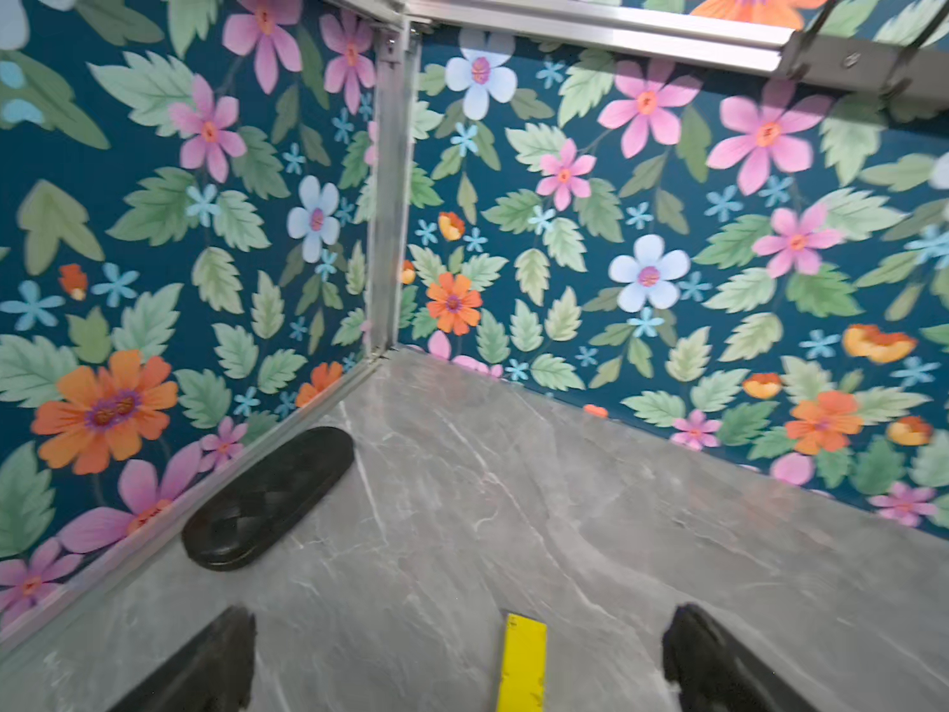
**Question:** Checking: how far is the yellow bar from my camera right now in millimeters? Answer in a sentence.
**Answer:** From the viewpoint of this photo, the yellow bar is 278 mm away.

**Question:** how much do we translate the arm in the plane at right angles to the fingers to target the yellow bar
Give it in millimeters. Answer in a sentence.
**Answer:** Before approaching the yellow bar, the arm must first move 31 mm to the right and 202 mm down.

